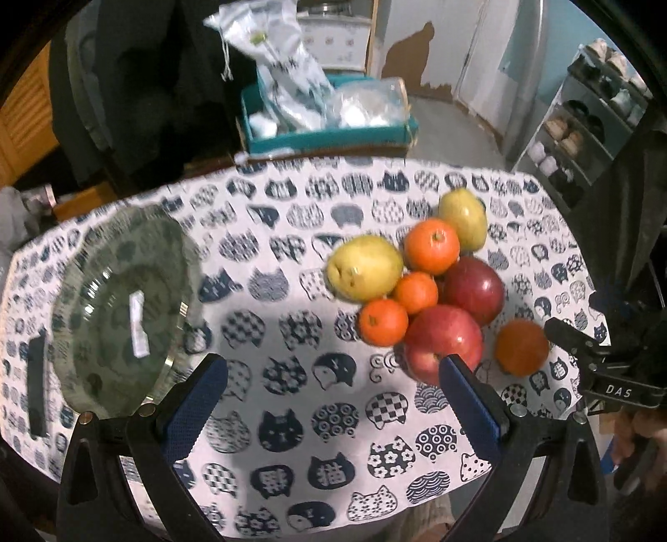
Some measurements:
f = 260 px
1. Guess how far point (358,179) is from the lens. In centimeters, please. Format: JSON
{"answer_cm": 31.3}
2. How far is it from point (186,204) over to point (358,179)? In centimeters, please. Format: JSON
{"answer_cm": 22.3}
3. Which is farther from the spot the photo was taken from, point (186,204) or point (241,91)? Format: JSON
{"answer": "point (241,91)"}
